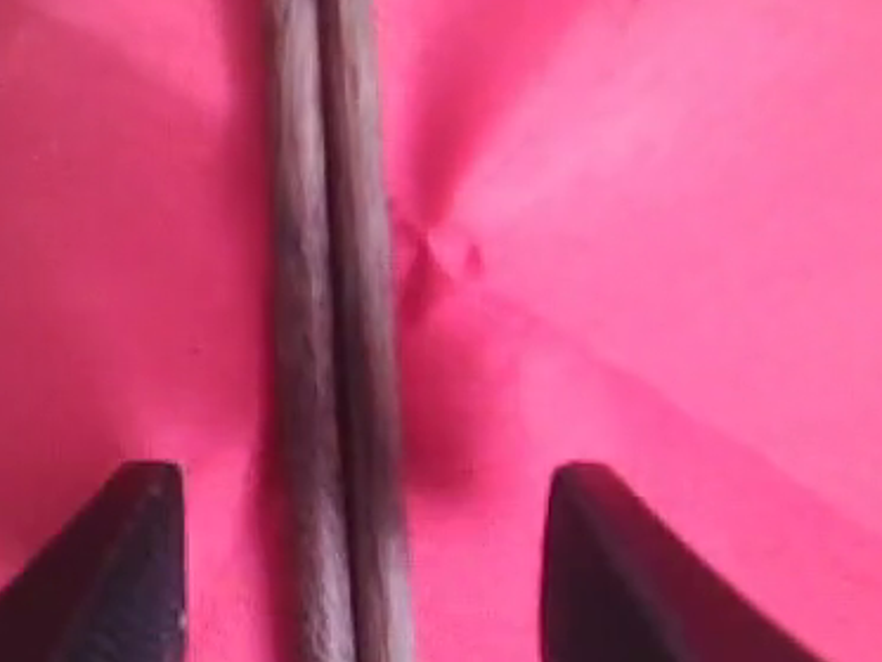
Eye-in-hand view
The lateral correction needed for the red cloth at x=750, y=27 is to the right.
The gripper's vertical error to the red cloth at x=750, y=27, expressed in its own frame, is 1.9 in up.
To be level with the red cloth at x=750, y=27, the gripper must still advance 1.0 in.
